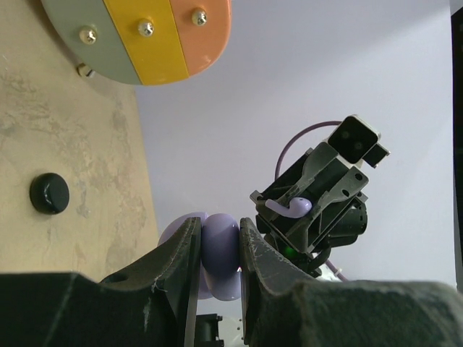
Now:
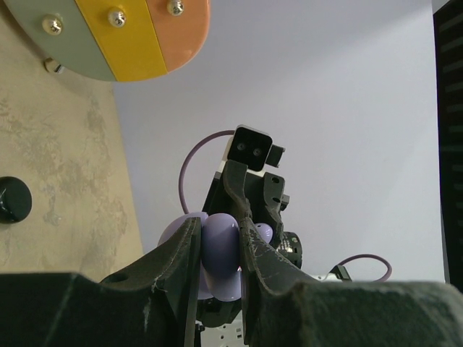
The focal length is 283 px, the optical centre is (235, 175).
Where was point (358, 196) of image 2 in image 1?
[370, 197]
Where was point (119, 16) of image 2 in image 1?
[148, 26]
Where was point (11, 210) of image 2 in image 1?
[53, 202]
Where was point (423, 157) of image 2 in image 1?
[437, 160]
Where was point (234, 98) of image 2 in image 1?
[250, 99]
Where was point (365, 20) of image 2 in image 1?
[381, 23]
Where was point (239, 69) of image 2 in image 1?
[255, 70]
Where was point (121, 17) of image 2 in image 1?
[149, 28]
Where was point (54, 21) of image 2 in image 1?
[90, 31]
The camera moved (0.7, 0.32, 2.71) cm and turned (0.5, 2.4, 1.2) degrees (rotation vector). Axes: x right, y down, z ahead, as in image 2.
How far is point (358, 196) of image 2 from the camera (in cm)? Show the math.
Match in image 1: (370, 197)
Lens distortion: small
Corrected for the turn = (370, 197) rotated by (-0.5, -2.4, -1.2) degrees = (356, 196)
Parallax in x = 356 - 358 = -2 px, too small to triangulate
Estimated depth ~ 82.9 cm
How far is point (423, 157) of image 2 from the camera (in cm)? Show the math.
Match in image 1: (437, 160)
Lens distortion: small
Corrected for the turn = (437, 160) rotated by (-0.5, -2.4, -1.2) degrees = (419, 159)
Parallax in x = 419 - 423 = -4 px, too small to triangulate
Estimated depth ~ 84.3 cm
